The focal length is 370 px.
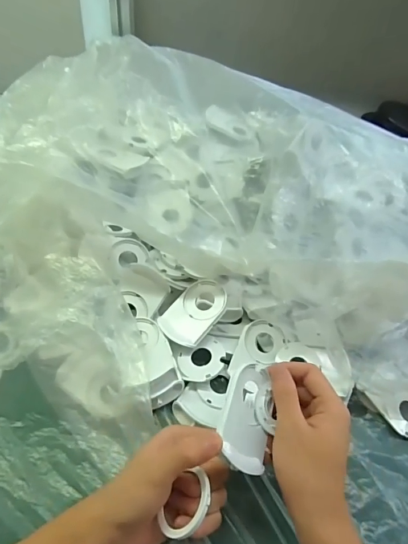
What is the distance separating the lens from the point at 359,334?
433 millimetres

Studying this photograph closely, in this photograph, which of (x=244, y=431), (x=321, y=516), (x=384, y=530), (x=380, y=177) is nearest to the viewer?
(x=321, y=516)

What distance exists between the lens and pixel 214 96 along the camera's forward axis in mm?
663

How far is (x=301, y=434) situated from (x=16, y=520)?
249 millimetres

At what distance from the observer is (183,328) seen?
428mm

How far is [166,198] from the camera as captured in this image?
505 mm

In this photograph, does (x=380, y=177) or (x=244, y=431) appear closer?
(x=244, y=431)

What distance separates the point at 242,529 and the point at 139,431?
12.4 cm

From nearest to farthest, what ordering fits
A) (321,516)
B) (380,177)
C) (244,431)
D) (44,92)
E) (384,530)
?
(321,516) < (244,431) < (384,530) < (380,177) < (44,92)

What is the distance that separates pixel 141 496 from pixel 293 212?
359 mm

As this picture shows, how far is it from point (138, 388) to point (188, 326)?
9.3cm

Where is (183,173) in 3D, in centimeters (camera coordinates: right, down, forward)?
(-2.9, -13.9, 53.2)

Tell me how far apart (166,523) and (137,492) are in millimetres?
40

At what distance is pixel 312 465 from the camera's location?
11.03 inches

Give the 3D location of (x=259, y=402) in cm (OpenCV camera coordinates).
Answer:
(4.7, 11.2, 32.0)

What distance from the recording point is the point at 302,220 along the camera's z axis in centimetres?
48.5

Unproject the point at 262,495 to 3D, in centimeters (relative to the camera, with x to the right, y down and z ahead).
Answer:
(5.4, 20.6, 34.7)

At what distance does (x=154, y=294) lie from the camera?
0.448 meters

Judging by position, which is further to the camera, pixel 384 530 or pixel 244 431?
pixel 384 530

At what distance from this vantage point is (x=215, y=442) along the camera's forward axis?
27.5cm

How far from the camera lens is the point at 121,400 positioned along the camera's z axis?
1.206ft

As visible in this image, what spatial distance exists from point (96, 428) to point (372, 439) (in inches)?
11.23

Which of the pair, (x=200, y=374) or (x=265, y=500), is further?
(x=200, y=374)
